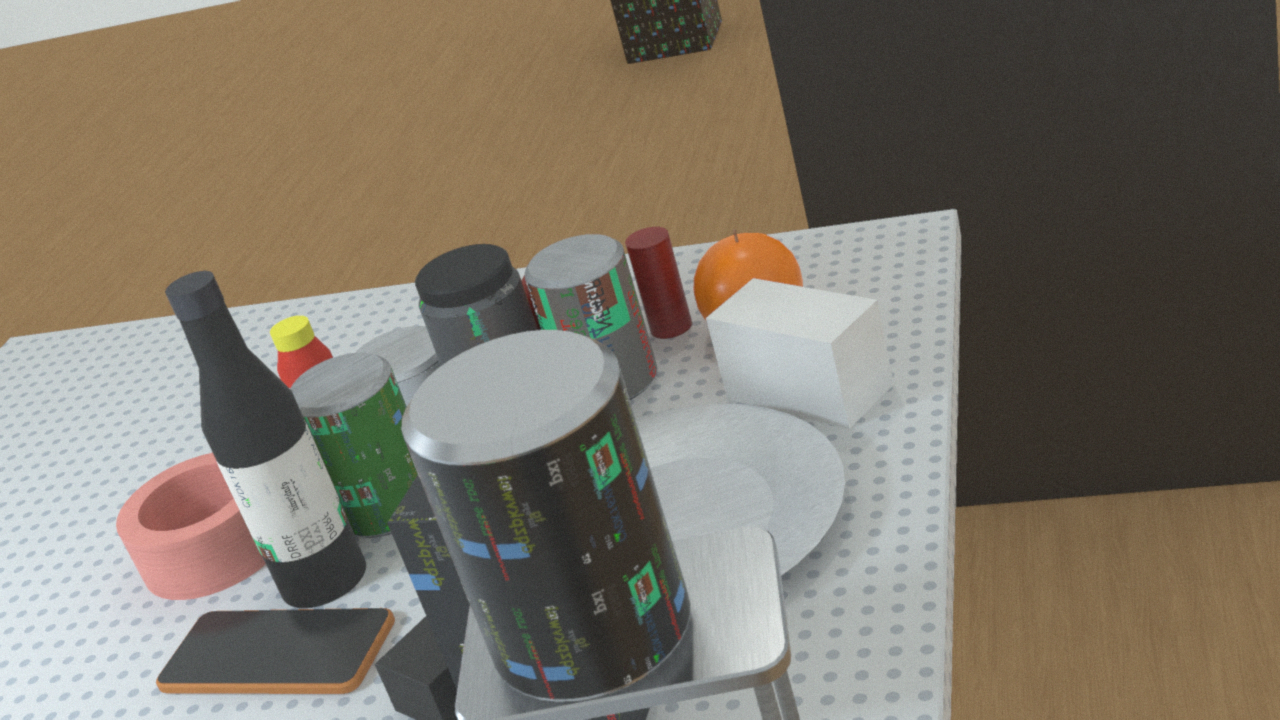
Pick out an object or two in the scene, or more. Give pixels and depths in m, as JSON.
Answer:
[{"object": "can", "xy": [594, 301], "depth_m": 1.070}]

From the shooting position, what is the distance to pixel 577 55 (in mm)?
4337

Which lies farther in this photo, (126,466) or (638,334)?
(126,466)

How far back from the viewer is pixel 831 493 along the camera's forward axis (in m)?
0.939

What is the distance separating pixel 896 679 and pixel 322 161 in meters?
3.523

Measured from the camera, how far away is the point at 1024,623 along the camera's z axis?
77.62 inches

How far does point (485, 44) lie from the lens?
15.220ft

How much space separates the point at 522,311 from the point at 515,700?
2.033ft

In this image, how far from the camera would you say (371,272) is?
3.418 metres

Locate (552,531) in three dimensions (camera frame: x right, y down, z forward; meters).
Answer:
(-0.028, 0.054, 0.481)

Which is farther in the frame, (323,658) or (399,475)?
(399,475)

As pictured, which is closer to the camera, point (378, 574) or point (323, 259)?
point (378, 574)

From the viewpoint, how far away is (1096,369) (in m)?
2.035

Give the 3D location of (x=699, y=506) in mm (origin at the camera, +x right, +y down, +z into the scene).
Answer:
(38, 94, 980)

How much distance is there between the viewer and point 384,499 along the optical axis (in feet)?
3.378

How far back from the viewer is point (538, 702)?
52.8 centimetres

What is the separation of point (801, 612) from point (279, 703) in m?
0.321

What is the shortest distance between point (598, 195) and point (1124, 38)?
71.15 inches
